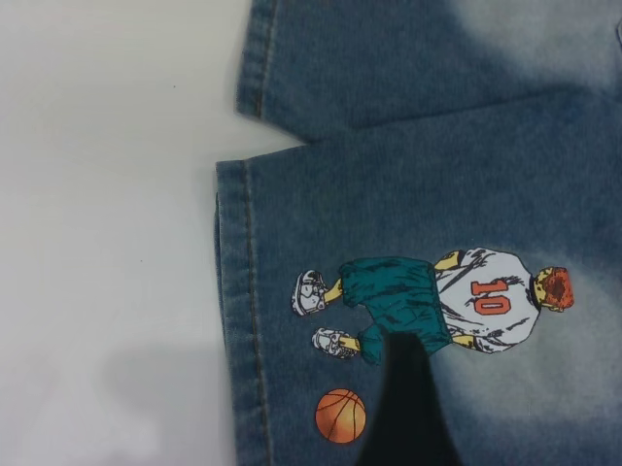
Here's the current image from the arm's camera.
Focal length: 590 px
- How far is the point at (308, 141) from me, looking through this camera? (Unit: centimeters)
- The depth of the point at (308, 141) is 34.9 cm.
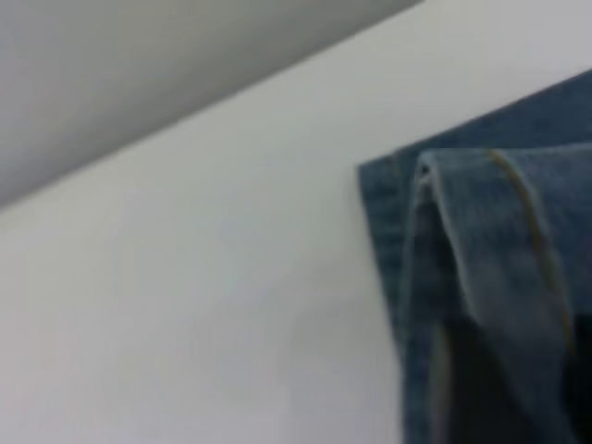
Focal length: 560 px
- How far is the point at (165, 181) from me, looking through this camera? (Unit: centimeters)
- The depth of the point at (165, 181) is 29.0 cm.
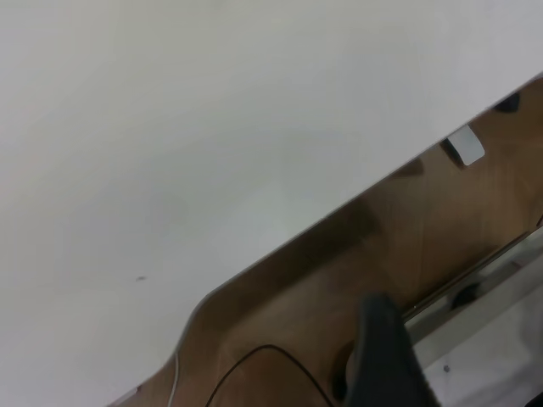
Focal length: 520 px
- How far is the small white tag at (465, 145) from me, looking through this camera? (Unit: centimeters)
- The depth of the small white tag at (465, 145) is 134.3 cm.
